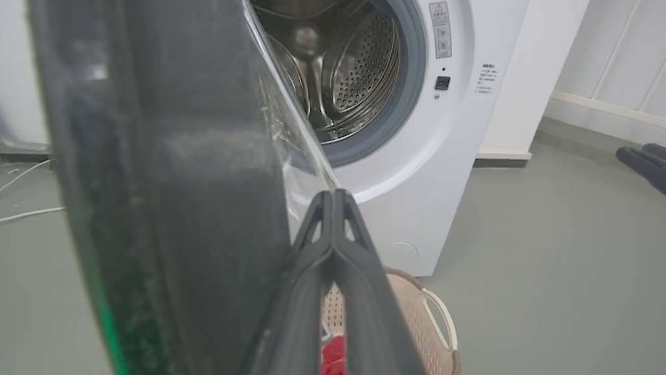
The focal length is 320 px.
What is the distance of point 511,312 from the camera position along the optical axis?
2.428ft

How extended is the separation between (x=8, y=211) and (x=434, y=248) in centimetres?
117.2

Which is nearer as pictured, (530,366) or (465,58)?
(465,58)

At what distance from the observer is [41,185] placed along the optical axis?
1.020 m

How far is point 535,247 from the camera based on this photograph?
36.88 inches

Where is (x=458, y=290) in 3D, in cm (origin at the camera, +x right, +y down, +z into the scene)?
(30.5, 25.2, 78.6)

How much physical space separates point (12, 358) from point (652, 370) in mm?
1265

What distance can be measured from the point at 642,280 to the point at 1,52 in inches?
77.37

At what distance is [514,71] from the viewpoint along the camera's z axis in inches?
44.54

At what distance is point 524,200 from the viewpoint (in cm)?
114.3

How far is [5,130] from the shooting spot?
1.049 metres

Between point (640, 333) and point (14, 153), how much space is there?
6.185 feet

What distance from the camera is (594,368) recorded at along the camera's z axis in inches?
24.93

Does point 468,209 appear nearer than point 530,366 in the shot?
No

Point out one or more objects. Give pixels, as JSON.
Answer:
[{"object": "door", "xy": [165, 152]}]

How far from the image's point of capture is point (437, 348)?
1.735ft

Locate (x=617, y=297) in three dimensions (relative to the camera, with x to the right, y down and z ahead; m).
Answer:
(0.729, 0.283, 0.794)

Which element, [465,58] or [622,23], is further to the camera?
[622,23]
